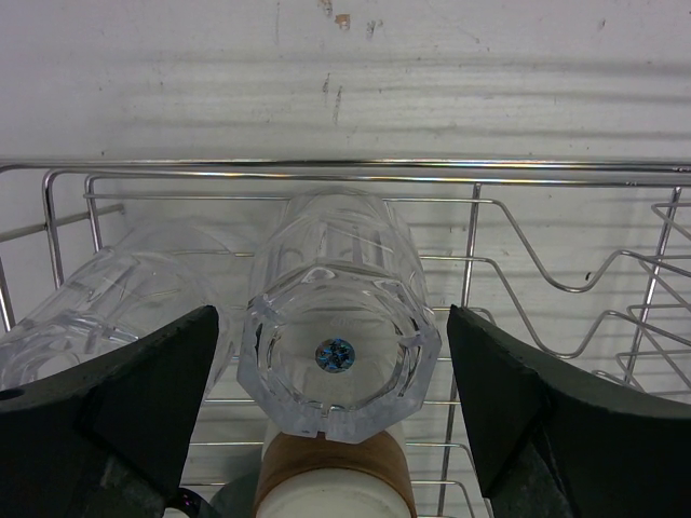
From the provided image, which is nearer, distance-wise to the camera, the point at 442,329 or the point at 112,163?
the point at 112,163

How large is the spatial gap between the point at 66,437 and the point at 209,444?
0.780 ft

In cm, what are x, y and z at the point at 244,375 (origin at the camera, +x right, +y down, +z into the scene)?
(-3.5, 3.7, 13.7)

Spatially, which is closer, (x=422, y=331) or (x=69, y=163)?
(x=422, y=331)

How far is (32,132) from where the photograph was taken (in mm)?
217

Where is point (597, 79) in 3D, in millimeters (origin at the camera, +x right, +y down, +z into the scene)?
(133, -99, 225)

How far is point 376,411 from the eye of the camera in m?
0.144

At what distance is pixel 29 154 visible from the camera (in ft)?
0.724

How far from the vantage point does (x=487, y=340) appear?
10.6 cm

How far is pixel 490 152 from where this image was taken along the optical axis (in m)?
0.234

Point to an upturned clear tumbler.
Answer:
[340,324]

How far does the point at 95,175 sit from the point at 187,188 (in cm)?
4.9

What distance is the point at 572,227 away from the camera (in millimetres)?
251

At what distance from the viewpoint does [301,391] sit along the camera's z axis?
14.1cm

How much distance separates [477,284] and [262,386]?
0.163m

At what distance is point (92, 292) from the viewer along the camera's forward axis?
5.85 inches

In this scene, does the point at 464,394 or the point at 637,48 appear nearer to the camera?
the point at 464,394

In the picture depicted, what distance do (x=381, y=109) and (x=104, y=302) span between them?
16.0cm
